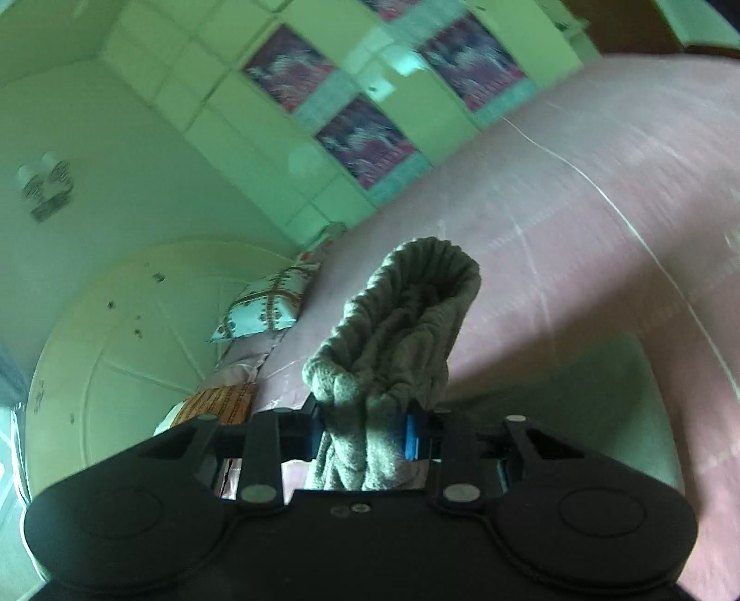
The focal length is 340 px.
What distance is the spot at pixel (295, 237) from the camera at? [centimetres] 232.0 cm
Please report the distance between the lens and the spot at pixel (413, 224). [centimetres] 93.6 cm
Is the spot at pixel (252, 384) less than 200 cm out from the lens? yes
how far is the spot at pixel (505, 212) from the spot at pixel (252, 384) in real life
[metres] 0.807 m
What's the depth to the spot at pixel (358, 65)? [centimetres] 154.4 cm
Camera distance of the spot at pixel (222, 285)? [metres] 1.665 m
